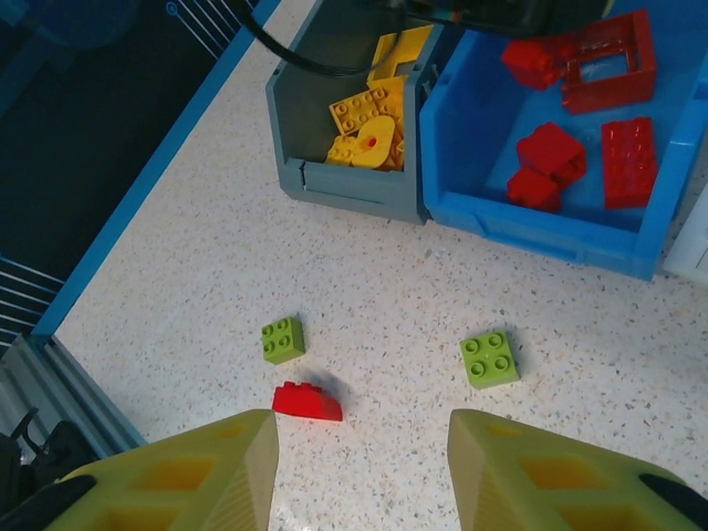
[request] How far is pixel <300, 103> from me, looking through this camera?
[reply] 39.8 centimetres
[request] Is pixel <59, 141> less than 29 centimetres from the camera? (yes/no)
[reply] no
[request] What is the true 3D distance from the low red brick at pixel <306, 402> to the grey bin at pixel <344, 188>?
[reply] 17.8 centimetres
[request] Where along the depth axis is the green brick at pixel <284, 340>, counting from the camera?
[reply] 37.4 centimetres
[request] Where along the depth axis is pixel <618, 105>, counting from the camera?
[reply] 33.9 centimetres
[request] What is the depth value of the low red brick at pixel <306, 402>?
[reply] 32.7 centimetres
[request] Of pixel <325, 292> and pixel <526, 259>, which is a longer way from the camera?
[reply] pixel <325, 292>
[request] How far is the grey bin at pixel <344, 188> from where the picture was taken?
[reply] 37.4 centimetres
